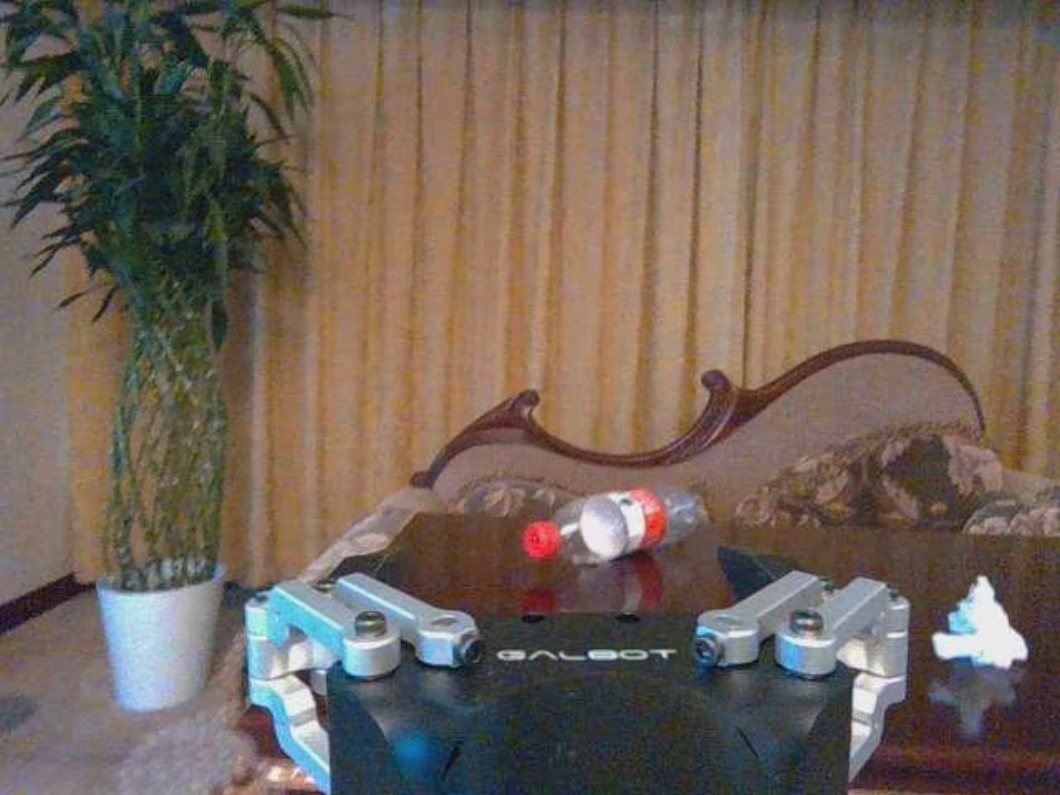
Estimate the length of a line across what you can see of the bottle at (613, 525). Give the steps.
True size ≈ 6.2 cm
Edges: (605, 492), (621, 555)
Size in pixels = √((621 - 605)² + (555 - 492)²) = 65 px
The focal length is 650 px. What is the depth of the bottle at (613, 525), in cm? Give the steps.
Depth = focal length × true size / size in pixels = 650 × 6.2 / 65 = 62.0 cm
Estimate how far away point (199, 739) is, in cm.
167.1
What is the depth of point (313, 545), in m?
2.491
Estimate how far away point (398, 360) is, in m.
2.503
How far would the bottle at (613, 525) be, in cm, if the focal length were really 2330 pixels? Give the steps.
Depth = focal length × true size / size in pixels = 2330 × 6.2 / 65 = 222.2 cm
